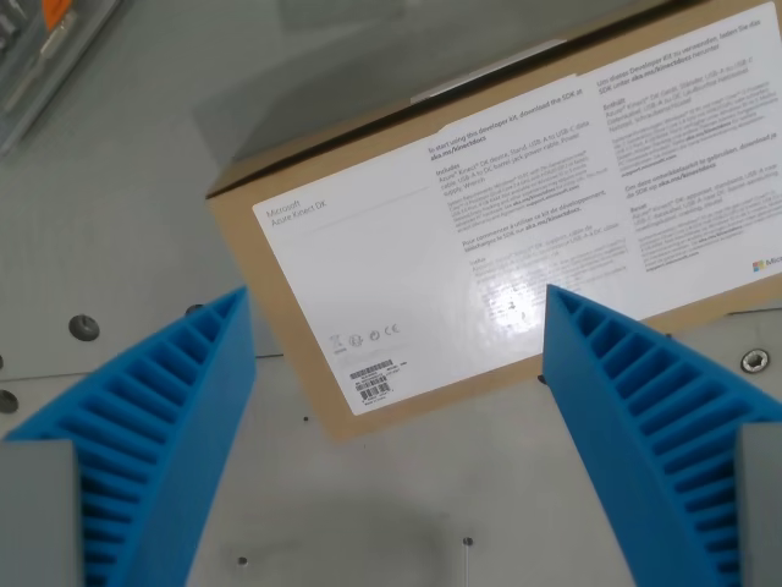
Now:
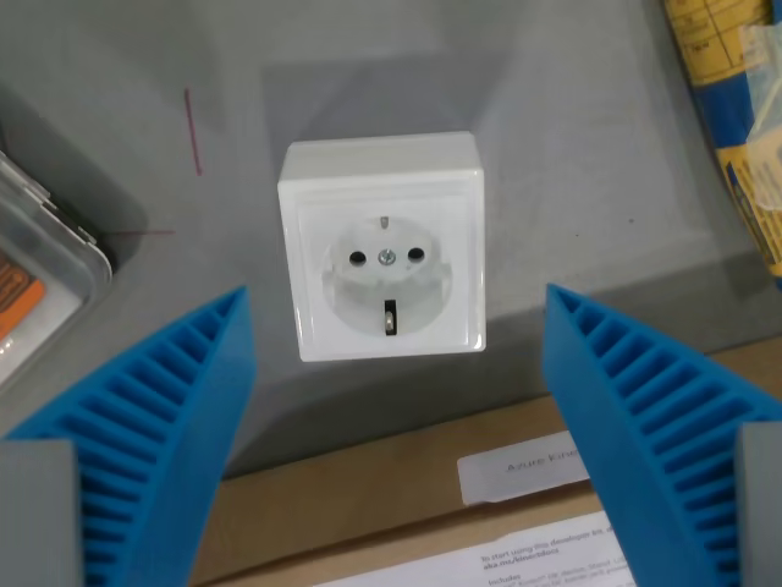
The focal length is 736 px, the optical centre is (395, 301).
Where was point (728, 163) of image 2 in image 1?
out of view
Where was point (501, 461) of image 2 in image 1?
[442, 87]
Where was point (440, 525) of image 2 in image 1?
[395, 121]
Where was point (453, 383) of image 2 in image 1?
[409, 58]
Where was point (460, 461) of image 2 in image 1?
[413, 97]
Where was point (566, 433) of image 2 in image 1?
[492, 65]
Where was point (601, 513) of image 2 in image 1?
[515, 99]
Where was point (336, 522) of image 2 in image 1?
[320, 140]
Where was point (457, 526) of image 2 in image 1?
[408, 121]
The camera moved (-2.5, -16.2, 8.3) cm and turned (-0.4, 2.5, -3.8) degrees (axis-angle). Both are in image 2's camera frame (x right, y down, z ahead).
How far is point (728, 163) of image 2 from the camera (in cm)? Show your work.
Match in image 1: out of view, so can't triangulate
Depth by eye ≈ 24.3 cm
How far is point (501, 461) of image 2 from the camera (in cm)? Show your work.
Match in image 1: (442, 87)
Lens distortion: small
Corrected for the turn = (442, 87) rotated by (0.4, -2.5, 3.8) degrees = (424, 84)
Disparity in y = 84 − 461 = -377 px
Pixels from centre = 84 − 301 = -217 px
Depth = (focal length × move down − pixels from centre × move ahead) / disparity = (736 × (-16.2) − (-217) × 8.3) / (-377) = (-11923.2 − (-1801.1)) / (-377) = -10122.1 / (-377) = 26.8 cm
